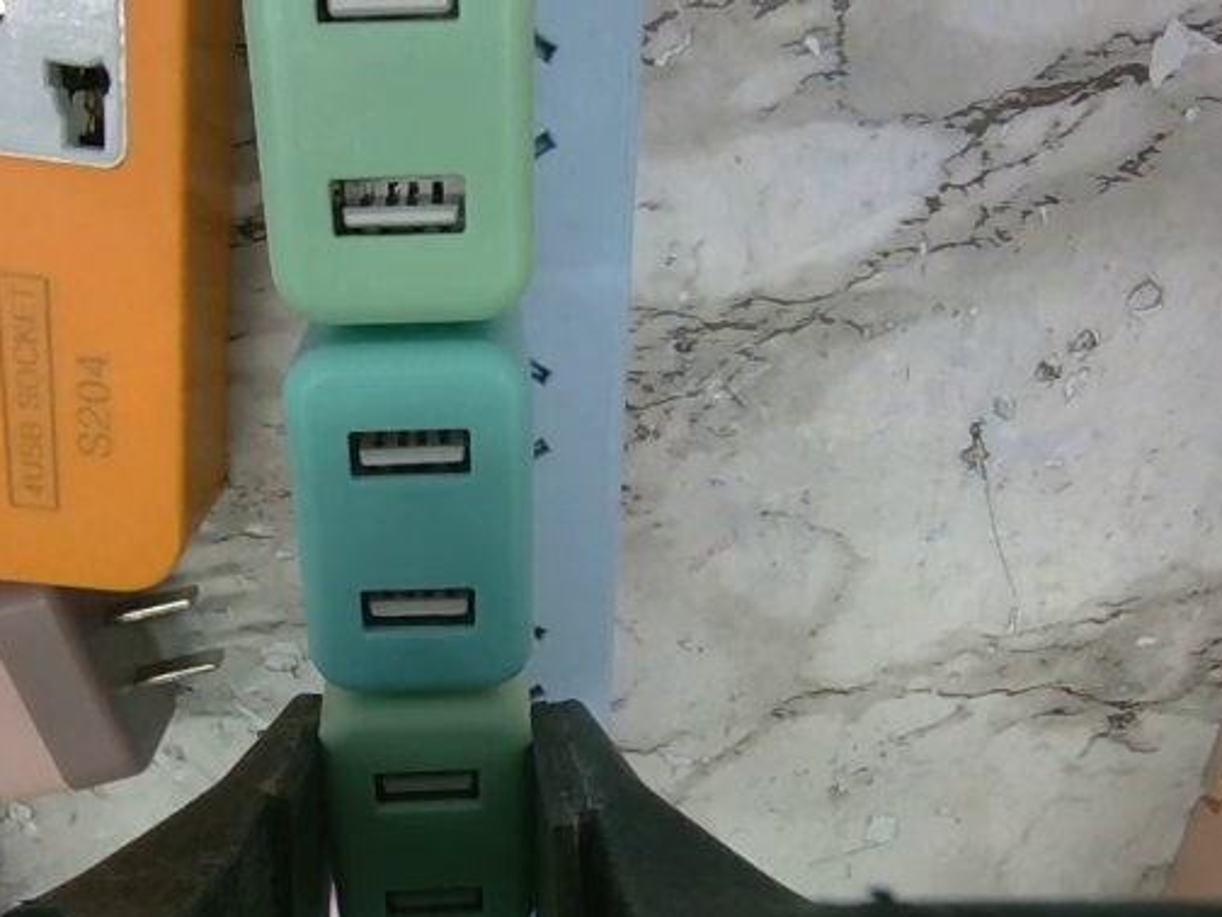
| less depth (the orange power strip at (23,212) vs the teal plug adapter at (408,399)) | the teal plug adapter |
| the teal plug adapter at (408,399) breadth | 2.4 centimeters |
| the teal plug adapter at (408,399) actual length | 4.0 centimeters |
